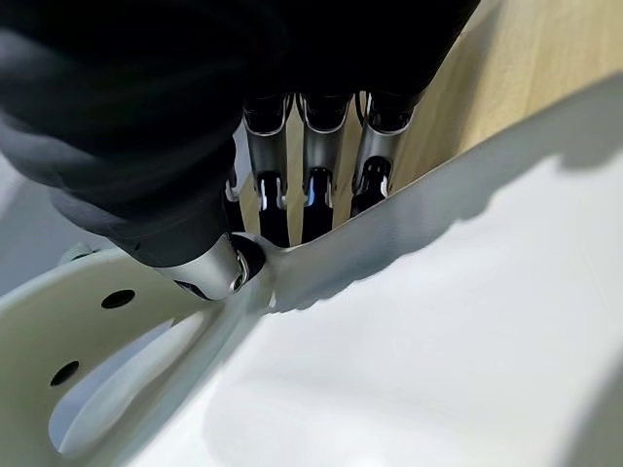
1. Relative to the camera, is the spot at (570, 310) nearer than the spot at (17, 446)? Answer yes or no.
yes
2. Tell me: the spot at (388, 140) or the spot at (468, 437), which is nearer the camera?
the spot at (468, 437)
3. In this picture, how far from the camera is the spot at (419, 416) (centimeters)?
Approximately 8.5 centimeters.
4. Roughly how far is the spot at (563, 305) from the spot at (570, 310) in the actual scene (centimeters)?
Somewhere around 0.2 centimeters.
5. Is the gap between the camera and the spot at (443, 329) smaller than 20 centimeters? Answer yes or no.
yes
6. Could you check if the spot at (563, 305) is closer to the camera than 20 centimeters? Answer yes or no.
yes
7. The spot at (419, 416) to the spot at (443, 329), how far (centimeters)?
About 2.8 centimeters.
